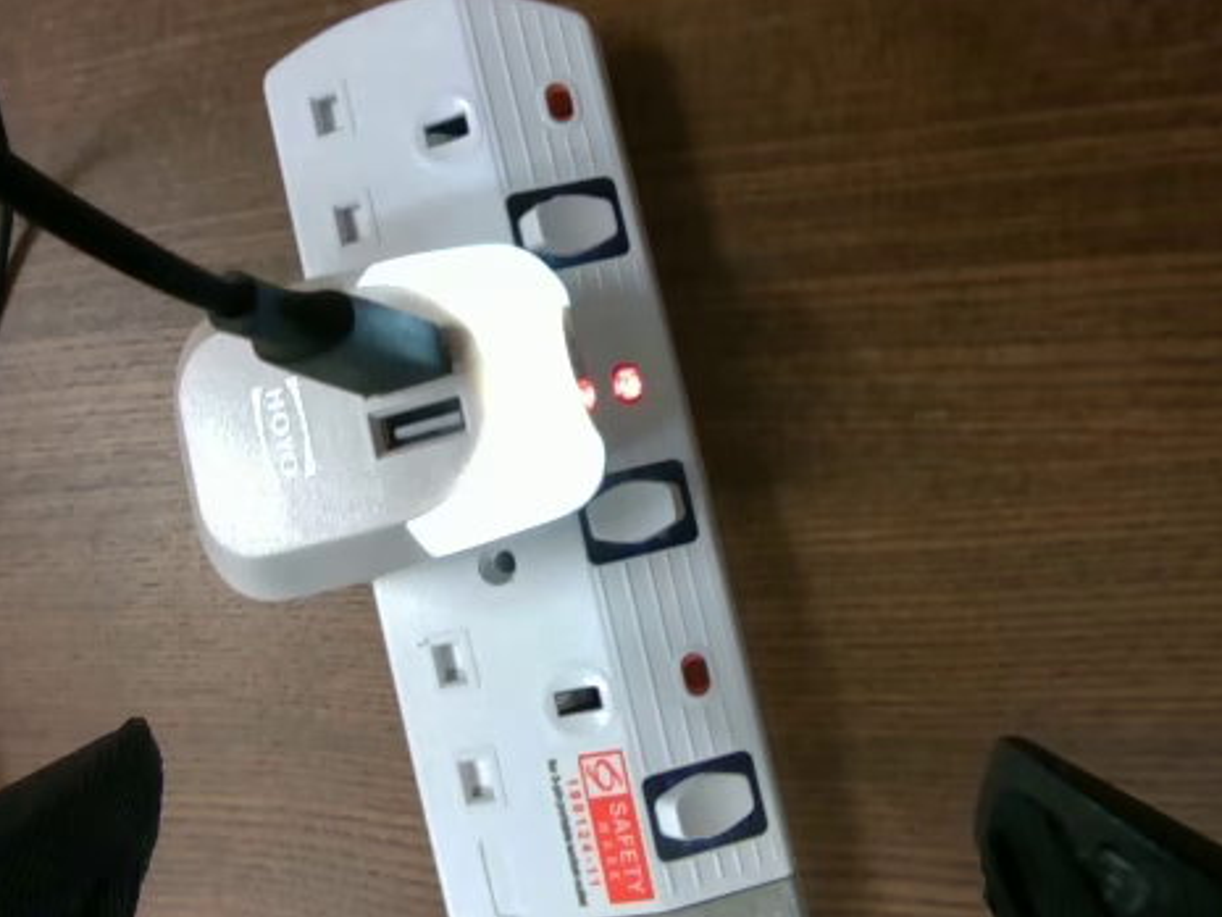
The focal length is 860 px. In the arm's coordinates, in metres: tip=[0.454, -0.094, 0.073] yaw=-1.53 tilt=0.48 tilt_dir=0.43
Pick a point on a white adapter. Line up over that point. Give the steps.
White adapter: pixel (382, 413)
Spot straight below the gripper: (635, 663)
Error right in the image ≈ -0.032 m
Error up in the image ≈ 0.043 m
Image right, in the arm's axes = (cos(yaw), sin(yaw)) = (cos(-1.53), sin(-1.53)) = (0.041, -0.999)
Image up, in the arm's axes = (-sin(yaw), cos(yaw)) = (0.999, 0.041)
Move = error right * image right + error up * image up = -0.032 * (0.041, -0.999) + 0.043 * (0.999, 0.041) = (0.042, 0.034) m
New position = tip + move = (0.454, -0.094) + (0.042, 0.034) = (0.496, -0.060) m
Distance to move = sqrt(0.042^2 + 0.034^2) = 0.054 m
Lined up already (within 0.02 m)? 0.054 >= 0.02, so no
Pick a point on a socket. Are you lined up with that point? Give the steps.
Socket: pixel (579, 650)
Spot straight below the gripper: (635, 663)
Error right in the image ≈ -0.010 m
Error up in the image ≈ 0.002 m
Image right, in the arm's axes = (cos(yaw), sin(yaw)) = (cos(-1.53), sin(-1.53)) = (0.041, -0.999)
Image up, in the arm's axes = (-sin(yaw), cos(yaw)) = (0.999, 0.041)
Move = error right * image right + error up * image up = -0.010 * (0.041, -0.999) + 0.002 * (0.999, 0.041) = (0.002, 0.010) m
New position = tip + move = (0.454, -0.094) + (0.002, 0.010) = (0.456, -0.084) m
Distance to move = sqrt(0.002^2 + 0.010^2) = 0.010 m
Lined up (within 0.02 m)? 0.010 < 0.02, so yes
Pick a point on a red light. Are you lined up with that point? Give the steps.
Red light: pixel (626, 390)
Spot straight below the gripper: (635, 663)
Error right in the image ≈ -0.002 m
Error up in the image ≈ 0.049 m
Image right, in the arm's axes = (cos(yaw), sin(yaw)) = (cos(-1.53), sin(-1.53)) = (0.041, -0.999)
Image up, in the arm's axes = (-sin(yaw), cos(yaw)) = (0.999, 0.041)
Move = error right * image right + error up * image up = -0.002 * (0.041, -0.999) + 0.049 * (0.999, 0.041) = (0.049, 0.004) m
New position = tip + move = (0.454, -0.094) + (0.049, 0.004) = (0.503, -0.090) m
Distance to move = sqrt(0.049^2 + 0.004^2) = 0.049 m
Lined up (within 0.02 m)? 0.049 >= 0.02, so no
